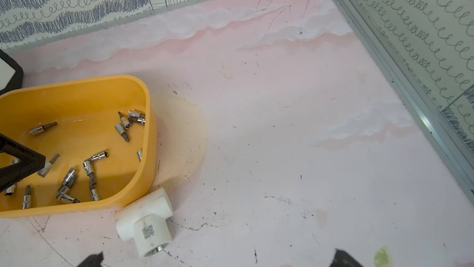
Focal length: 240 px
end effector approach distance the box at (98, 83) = 10 inches
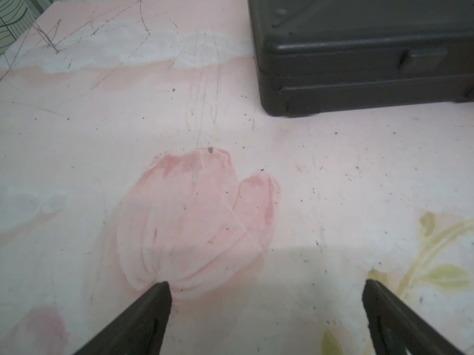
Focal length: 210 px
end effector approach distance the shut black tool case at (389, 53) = 4 inches
